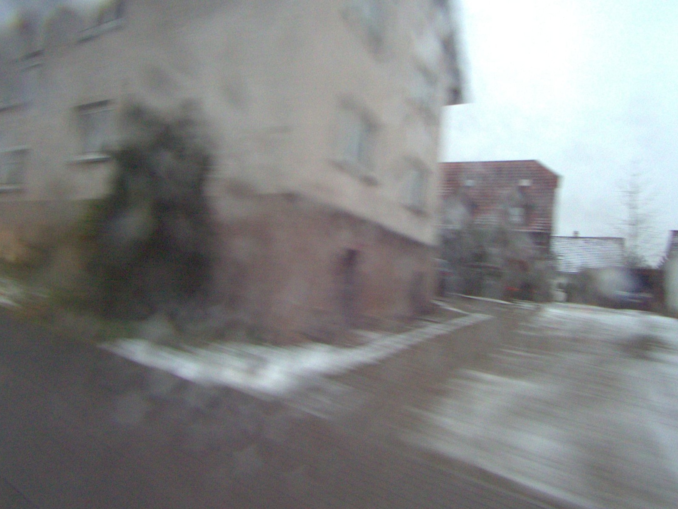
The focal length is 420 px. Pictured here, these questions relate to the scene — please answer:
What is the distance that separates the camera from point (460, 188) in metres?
27.7

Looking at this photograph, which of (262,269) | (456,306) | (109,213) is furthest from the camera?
(456,306)

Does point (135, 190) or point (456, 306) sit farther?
point (456, 306)

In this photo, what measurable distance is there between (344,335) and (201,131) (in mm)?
4363

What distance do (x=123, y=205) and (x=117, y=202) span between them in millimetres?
212

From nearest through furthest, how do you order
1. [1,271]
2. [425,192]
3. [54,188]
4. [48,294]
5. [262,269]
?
[262,269] → [48,294] → [1,271] → [54,188] → [425,192]

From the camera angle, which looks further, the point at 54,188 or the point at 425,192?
the point at 425,192

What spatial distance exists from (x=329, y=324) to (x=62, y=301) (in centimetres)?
438

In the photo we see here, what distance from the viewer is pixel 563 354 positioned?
8.10 metres

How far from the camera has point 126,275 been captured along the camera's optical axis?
5.70 meters

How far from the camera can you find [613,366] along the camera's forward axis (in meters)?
7.36

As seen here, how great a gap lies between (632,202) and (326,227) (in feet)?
101

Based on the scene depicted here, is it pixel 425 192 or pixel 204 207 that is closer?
pixel 204 207

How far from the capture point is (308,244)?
7435mm

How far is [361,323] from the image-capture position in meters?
9.48

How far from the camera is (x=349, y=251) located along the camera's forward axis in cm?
918

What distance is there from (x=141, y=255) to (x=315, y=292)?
3.03 meters

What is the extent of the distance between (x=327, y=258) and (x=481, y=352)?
3.40m

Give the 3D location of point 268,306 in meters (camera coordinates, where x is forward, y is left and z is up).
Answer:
(6.96, 1.16, -0.83)

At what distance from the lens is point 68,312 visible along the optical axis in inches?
250

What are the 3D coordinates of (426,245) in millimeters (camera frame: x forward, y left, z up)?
(13352, -2813, 262)

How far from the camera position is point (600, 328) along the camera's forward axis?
39.5 feet

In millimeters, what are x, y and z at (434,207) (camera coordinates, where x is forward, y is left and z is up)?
(14085, -3229, 1517)
